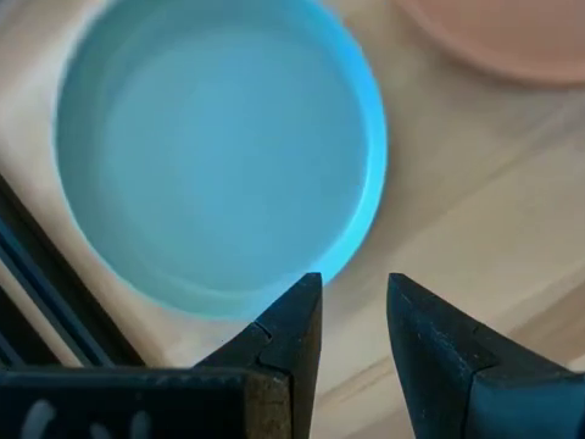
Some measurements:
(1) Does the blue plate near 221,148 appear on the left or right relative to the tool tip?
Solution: I'm going with left.
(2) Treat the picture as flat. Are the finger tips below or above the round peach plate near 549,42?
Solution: In the picture, the finger tips are below the round peach plate near 549,42.
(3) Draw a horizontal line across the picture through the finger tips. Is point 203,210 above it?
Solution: Yes.
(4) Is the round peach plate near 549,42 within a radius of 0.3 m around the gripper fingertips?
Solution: Yes
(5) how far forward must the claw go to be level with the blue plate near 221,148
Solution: About 13.0 cm along the axis.
